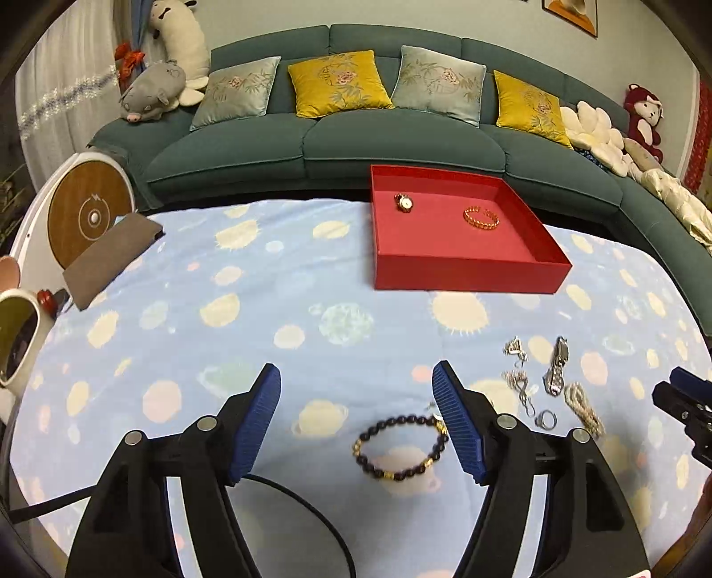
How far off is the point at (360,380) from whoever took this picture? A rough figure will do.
22 cm

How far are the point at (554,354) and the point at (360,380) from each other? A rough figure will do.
21 cm

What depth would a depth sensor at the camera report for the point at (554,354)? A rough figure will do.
24 cm

